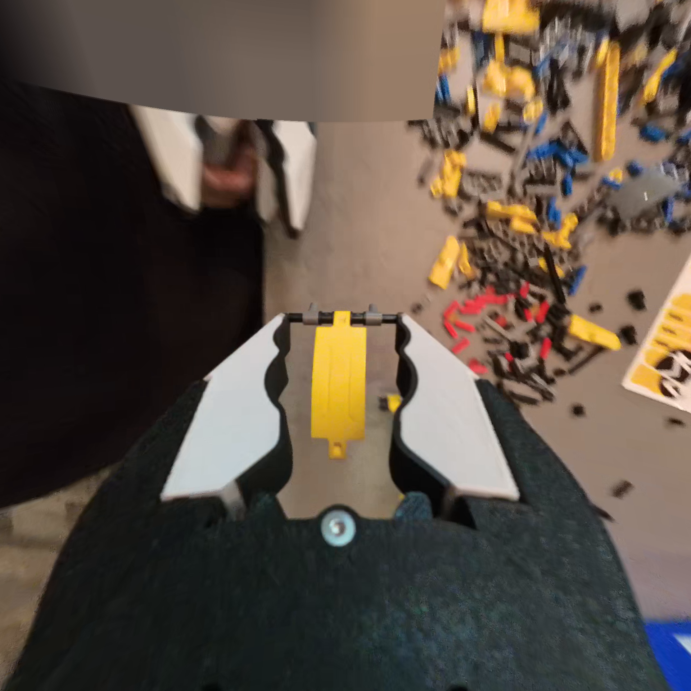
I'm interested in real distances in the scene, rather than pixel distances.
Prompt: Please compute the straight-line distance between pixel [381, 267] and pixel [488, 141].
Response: About 12.5 cm.

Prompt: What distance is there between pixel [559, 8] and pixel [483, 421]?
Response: About 30.1 cm.

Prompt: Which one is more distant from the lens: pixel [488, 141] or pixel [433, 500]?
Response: Pixel [488, 141].

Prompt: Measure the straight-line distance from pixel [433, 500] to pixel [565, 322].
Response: About 23.7 cm.

